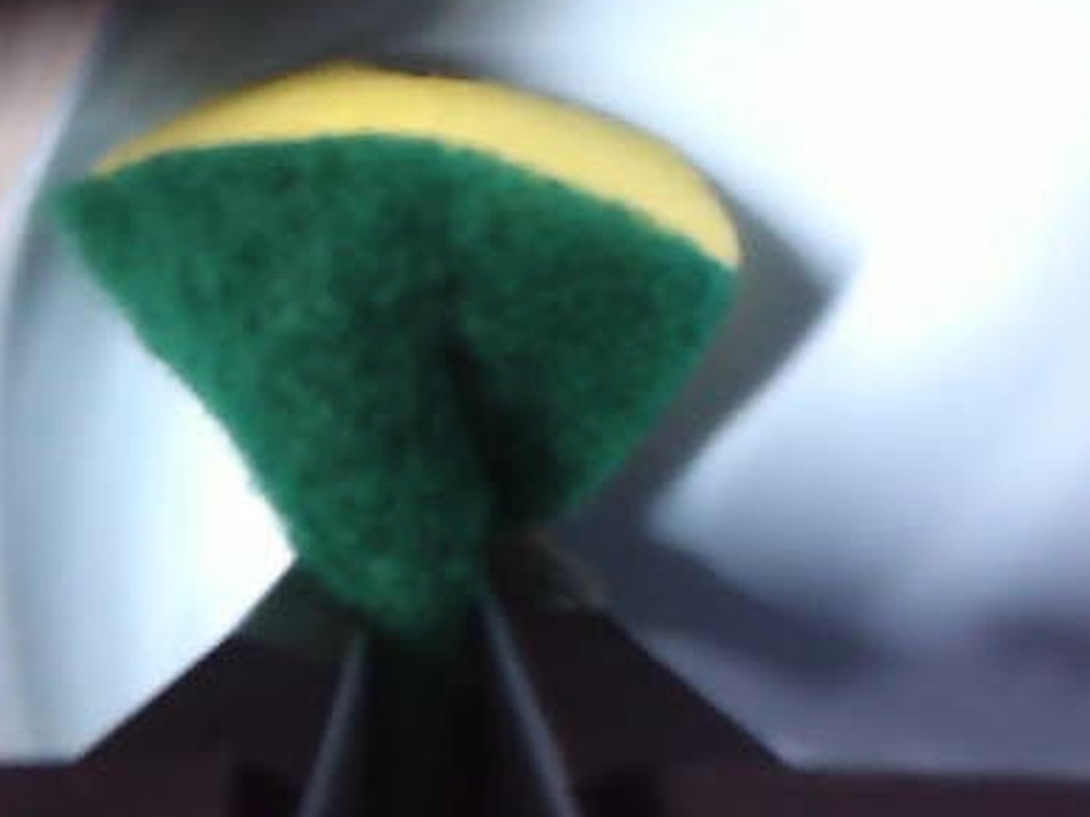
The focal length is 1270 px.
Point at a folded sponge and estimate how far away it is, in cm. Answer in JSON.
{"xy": [415, 336], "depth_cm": 10.9}
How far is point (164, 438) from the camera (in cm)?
18.8
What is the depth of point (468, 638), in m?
0.106
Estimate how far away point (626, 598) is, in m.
0.160
